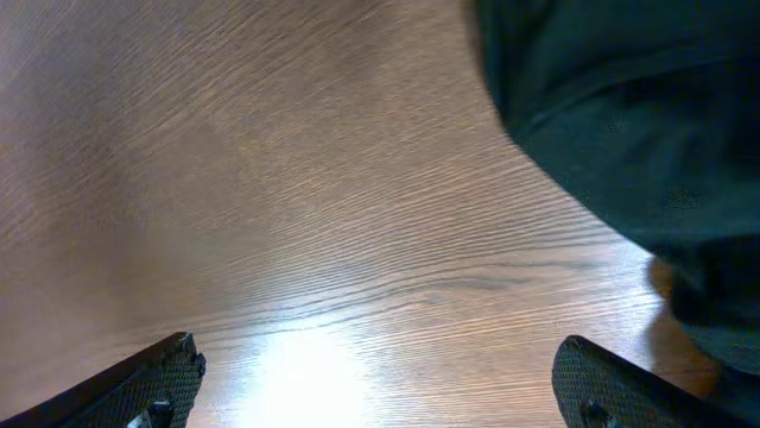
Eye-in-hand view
To touch the black garment located at (624, 76), the robot must shift its gripper 9.9 cm to the right, 5.7 cm up and 9.1 cm forward.
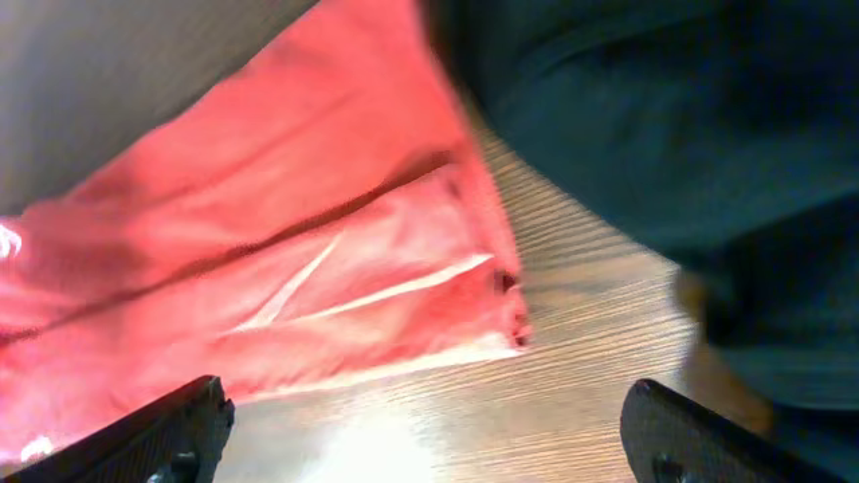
To touch the black garment located at (675, 102), the robot must shift its gripper 8.0 cm to the right, 5.4 cm up and 7.4 cm forward.
